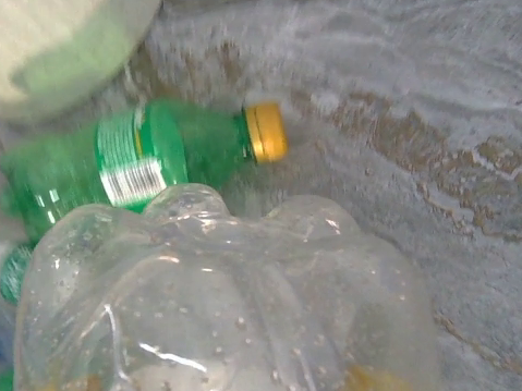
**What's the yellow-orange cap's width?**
17 mm

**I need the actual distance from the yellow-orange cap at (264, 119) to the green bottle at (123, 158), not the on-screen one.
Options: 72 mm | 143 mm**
72 mm

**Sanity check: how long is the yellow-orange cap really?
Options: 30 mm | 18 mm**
30 mm

